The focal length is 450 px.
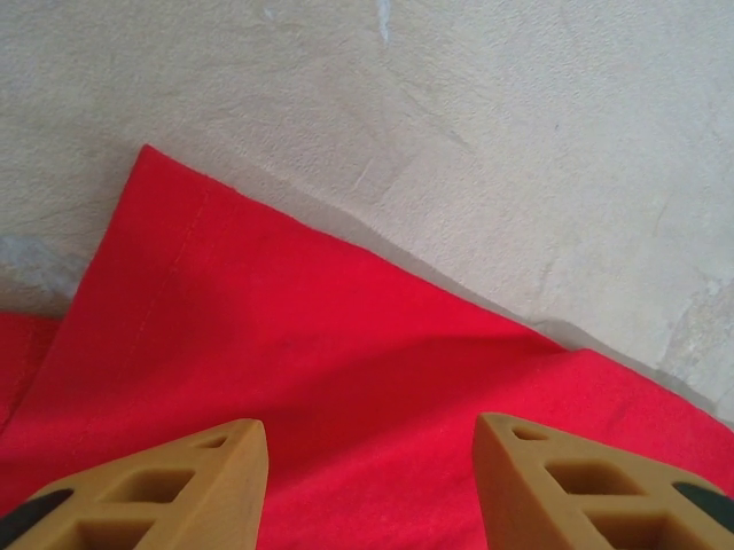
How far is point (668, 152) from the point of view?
0.195 metres

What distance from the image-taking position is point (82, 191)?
0.095m

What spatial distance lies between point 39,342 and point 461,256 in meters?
0.119

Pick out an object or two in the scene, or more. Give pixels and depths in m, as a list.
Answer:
- red cloth (287, 344): 0.121 m

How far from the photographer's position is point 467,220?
5.85 inches

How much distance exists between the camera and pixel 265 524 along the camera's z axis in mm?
127

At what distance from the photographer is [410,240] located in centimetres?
14.0

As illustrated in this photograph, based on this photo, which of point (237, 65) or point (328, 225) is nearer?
point (237, 65)

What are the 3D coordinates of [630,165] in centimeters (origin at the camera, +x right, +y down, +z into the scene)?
(11.1, -4.4, 18.4)

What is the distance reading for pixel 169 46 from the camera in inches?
3.75

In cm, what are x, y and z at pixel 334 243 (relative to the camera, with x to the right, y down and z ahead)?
(-0.7, -0.7, 11.7)

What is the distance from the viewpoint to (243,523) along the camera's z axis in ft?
0.261

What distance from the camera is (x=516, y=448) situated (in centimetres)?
7.4

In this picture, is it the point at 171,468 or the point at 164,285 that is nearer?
the point at 171,468

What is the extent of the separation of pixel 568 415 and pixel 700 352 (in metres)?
0.137

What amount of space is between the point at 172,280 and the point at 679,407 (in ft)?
0.889

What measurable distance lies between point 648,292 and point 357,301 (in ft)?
0.551

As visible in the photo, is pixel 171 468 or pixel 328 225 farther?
pixel 328 225
